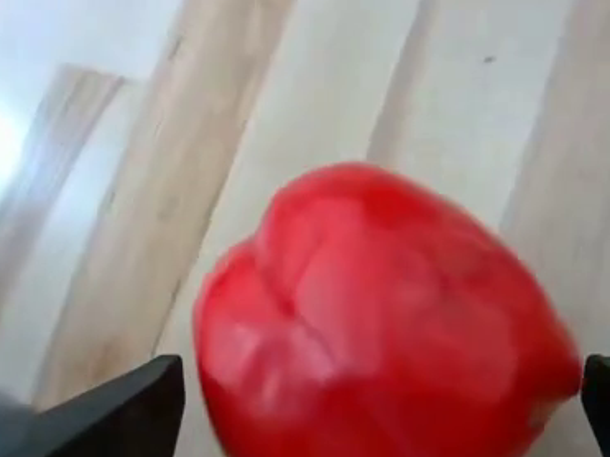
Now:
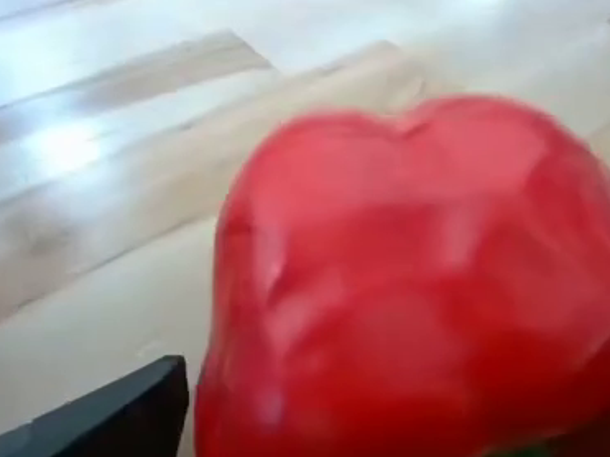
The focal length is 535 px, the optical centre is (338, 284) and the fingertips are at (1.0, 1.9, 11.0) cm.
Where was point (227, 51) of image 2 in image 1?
[80, 89]
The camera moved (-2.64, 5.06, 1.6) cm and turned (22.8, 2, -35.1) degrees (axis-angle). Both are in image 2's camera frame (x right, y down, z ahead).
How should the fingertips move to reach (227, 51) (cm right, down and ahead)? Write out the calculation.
Same point in image 1: (80, 89)
Lens distortion: small
Without the rotation = (80, 89) rotated by (-22.8, -2, 35.1) degrees = (172, 191)
Shift in y = 191 − 51 = 140 px
Pixels from centre = 191 − 284 = -93 px
Depth = (focal length × move down − pixels from centre × move ahead) ÷ shift = (535 × 5.06 − (-93) × 1.6) ÷ 140 = (2707.1 − (-148.8)) ÷ 140 = 2855.9 ÷ 140 = 20.4 cm
Right of the camera = (x − centre x) × depth ÷ focal length = (227 − 338) × 20.4 ÷ 535 = -4.2 cm
Down from the camera = (y − centre y) × depth ÷ focal length = (51 − 284) × 20.4 ÷ 535 = -8.9 cm
From the fingertips = (right, down, depth) − fingertips = (-4.2, -8.9, 20.4) − (1.0, 1.9, 11.0) = (-5.2, -10.8, 9.4) cm
Would the fingertips close on that exact spot? no
